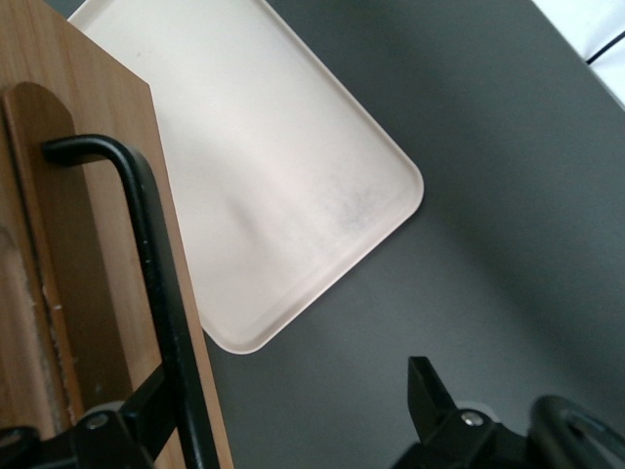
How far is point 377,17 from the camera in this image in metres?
0.368

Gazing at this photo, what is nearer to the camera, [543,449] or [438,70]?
[543,449]

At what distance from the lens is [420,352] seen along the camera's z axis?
0.382 m

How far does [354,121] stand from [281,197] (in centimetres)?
10.5

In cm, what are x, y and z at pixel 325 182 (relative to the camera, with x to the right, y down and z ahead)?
(0.8, -5.3, 37.9)

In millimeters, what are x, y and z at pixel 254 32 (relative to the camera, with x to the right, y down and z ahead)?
(-64, -204, 377)

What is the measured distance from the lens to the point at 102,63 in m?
0.185

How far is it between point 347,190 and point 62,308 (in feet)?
0.941

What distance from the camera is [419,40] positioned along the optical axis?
36.6 cm

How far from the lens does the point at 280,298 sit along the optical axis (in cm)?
38.8

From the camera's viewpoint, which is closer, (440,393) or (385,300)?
(440,393)

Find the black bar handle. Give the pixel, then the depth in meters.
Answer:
(156, 254), 0.123 meters

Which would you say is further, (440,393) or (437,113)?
(437,113)

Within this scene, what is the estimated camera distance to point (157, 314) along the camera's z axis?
121mm

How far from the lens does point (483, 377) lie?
37.9 cm

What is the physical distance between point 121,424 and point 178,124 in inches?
13.57

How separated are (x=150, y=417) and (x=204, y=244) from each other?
11.35 inches

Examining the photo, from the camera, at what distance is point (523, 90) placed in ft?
1.187
